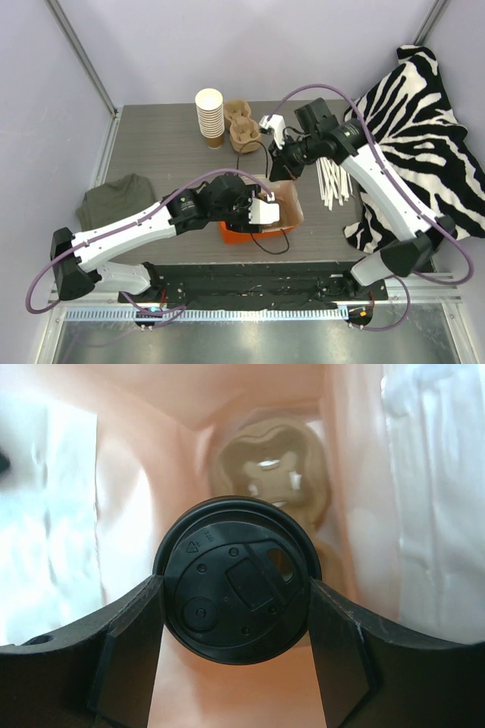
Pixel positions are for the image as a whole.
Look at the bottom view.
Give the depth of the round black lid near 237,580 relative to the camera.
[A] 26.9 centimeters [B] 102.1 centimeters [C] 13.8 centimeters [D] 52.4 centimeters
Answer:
[C]
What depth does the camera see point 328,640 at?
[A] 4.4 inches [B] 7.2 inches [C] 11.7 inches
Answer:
[A]
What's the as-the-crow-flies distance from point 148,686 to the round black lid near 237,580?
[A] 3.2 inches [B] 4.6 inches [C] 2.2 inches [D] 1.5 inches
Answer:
[C]
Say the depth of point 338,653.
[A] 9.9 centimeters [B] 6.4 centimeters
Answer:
[A]
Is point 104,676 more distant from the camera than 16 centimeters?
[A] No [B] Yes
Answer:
[A]
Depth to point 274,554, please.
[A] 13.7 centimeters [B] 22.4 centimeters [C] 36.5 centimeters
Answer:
[A]
